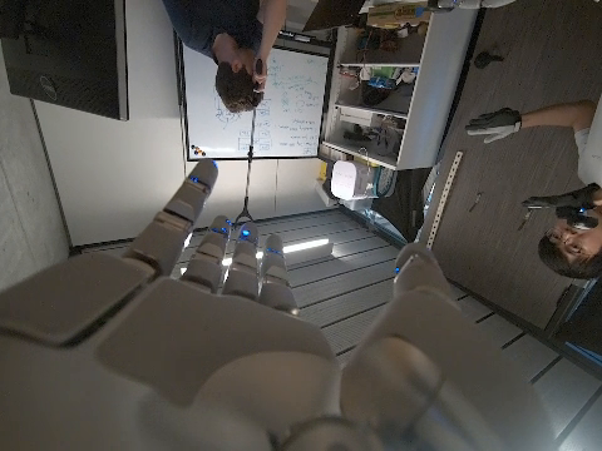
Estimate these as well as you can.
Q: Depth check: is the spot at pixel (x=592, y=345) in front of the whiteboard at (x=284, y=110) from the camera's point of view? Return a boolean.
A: true
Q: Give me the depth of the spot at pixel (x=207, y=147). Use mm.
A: 2125 millimeters
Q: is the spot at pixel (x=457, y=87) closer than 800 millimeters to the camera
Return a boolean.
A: false
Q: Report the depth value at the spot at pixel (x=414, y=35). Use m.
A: 2.025 meters
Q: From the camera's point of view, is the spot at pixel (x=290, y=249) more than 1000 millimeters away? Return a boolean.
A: true
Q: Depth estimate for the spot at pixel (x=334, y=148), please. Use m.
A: 2.578 meters
